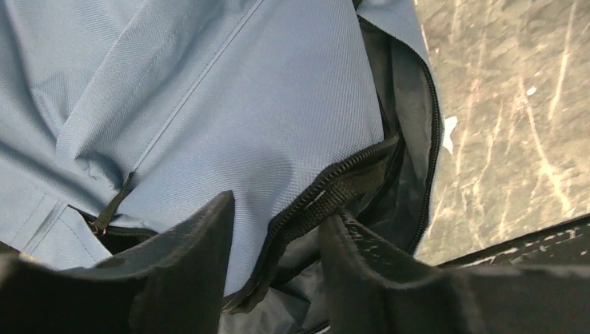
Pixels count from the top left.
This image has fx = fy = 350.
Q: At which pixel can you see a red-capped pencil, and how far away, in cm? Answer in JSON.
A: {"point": null, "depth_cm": null}
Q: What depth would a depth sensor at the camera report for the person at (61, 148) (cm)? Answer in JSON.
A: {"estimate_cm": null}
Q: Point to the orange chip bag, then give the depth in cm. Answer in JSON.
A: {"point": null, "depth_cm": null}
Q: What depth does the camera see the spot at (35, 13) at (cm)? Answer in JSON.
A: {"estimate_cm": 20.5}
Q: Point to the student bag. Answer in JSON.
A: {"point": [233, 85]}
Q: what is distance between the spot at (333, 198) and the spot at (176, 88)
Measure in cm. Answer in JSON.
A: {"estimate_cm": 14.3}
